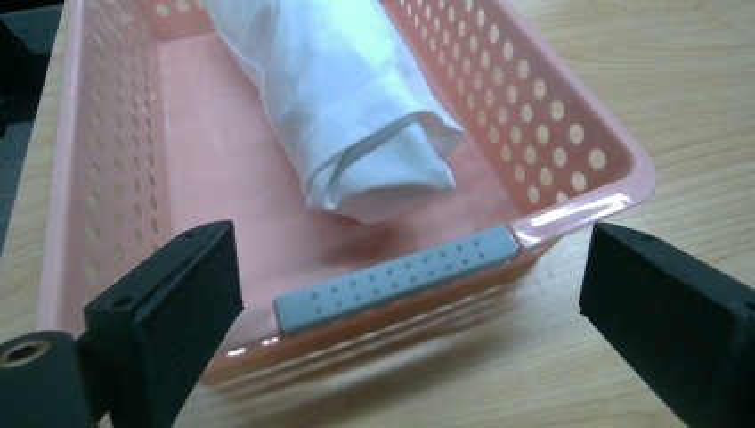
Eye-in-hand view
What's the minimum gripper opening that fits around the grey grip strip?
About 1.1 cm

What is the distance between the camera and the pink basket?
About 24.4 cm

I'm curious how long the grey grip strip is.
About 7.8 cm

Estimate the camera's range to the white cloth.
About 16.7 cm

